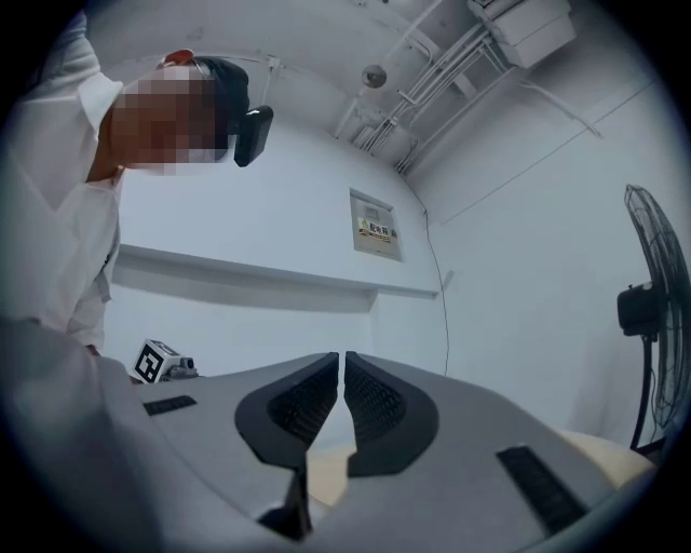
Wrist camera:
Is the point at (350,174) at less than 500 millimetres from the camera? no
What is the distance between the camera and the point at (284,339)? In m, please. 0.763 metres
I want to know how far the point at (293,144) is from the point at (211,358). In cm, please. 152.4 centimetres
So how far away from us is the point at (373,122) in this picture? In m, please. 1.323 metres
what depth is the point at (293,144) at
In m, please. 1.080 metres
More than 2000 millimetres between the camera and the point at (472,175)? no
